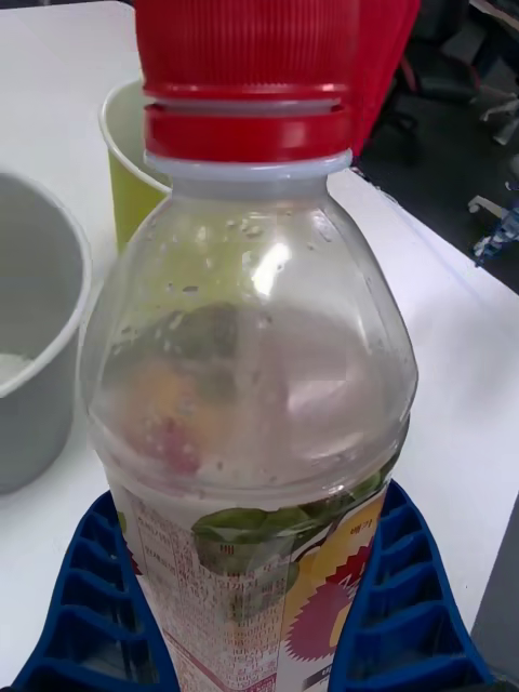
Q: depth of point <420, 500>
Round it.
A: 0.5 m
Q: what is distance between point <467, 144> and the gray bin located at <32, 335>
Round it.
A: 3.7 m
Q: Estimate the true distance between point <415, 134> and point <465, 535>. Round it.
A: 3.3 m
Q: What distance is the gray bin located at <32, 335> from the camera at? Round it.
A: 0.4 m
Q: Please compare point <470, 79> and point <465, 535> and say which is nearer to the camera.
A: point <465, 535>
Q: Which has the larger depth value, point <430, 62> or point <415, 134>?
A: point <415, 134>
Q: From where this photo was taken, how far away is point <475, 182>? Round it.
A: 3.0 m
